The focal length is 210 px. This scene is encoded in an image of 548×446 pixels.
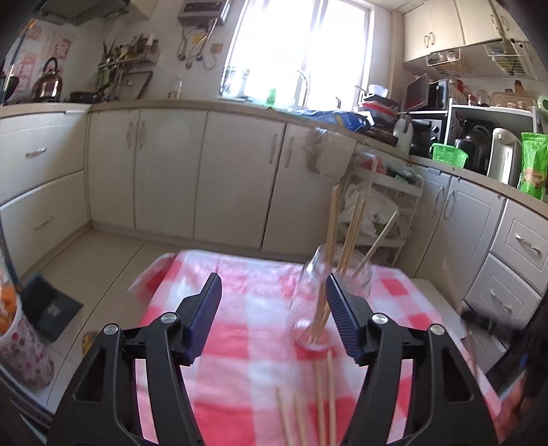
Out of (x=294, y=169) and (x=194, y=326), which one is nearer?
(x=194, y=326)

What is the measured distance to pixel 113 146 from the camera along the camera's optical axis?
843 mm

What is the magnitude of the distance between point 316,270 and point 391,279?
309 millimetres

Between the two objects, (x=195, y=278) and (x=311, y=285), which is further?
(x=195, y=278)

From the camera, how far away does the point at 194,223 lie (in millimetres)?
1067

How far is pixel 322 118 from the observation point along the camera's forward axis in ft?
3.383

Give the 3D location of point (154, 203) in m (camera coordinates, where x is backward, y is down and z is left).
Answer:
(-1.000, -0.104, 0.626)

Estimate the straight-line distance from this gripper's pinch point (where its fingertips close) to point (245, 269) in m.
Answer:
0.239

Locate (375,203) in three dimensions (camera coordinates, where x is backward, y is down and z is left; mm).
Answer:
(-852, -85, -456)

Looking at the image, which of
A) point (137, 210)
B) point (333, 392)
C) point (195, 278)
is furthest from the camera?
point (137, 210)

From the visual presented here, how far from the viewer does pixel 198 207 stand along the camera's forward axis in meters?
1.034

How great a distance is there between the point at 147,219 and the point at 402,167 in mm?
1353

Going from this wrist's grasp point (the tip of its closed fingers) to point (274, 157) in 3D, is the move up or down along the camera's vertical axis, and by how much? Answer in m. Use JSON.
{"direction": "up", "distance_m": 0.346}

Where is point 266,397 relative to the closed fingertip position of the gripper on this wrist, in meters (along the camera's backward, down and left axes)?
(-0.027, 0.139, 0.005)

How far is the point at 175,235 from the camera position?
3.565 ft

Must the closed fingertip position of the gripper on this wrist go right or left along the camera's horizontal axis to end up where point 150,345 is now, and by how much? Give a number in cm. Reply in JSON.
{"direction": "left", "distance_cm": 4.0}

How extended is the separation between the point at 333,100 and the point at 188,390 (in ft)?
5.484

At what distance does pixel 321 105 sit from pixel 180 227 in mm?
1345

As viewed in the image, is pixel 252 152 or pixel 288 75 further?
pixel 288 75

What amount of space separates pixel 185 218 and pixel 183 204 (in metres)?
0.079

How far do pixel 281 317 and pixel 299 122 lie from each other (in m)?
0.886

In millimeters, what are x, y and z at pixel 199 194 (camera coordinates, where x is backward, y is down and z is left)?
(-1008, -142, 363)

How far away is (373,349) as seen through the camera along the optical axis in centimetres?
6.1

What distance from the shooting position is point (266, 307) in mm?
288

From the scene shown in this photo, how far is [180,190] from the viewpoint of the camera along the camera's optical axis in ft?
3.251

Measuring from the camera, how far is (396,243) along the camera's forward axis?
0.928 metres

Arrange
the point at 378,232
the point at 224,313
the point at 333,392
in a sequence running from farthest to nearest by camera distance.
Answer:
the point at 378,232
the point at 224,313
the point at 333,392
